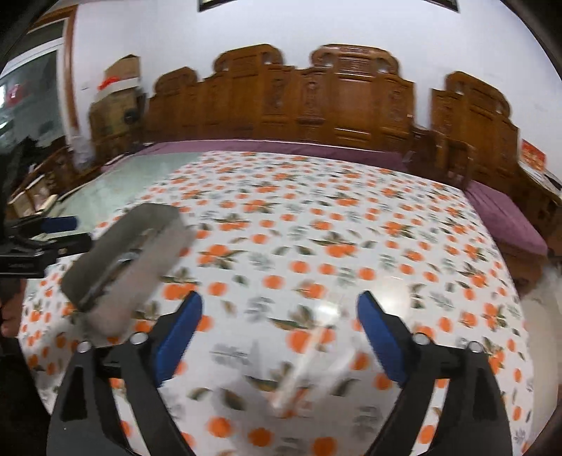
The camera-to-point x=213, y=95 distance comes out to 1.2 m.
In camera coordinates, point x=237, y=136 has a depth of 1.3 m.
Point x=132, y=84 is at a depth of 1.3 m.
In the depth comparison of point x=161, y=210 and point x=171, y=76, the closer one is point x=161, y=210.
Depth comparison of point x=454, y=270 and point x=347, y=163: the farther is point x=347, y=163.
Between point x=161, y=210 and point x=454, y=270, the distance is 0.5 m.
